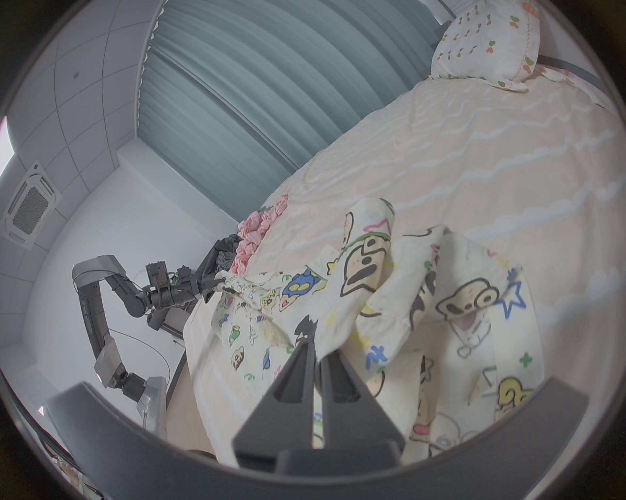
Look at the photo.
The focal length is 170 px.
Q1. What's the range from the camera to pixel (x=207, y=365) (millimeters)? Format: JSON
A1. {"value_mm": 321}

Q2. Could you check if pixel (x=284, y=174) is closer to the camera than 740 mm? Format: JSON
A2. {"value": false}

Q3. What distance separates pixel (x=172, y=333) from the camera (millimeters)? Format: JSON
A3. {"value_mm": 1946}

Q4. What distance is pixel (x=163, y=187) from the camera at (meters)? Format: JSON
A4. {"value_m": 1.987}

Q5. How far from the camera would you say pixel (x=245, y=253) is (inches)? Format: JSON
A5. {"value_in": 24.8}

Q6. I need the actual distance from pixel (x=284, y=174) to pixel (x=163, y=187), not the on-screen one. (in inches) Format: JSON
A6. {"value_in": 80.5}

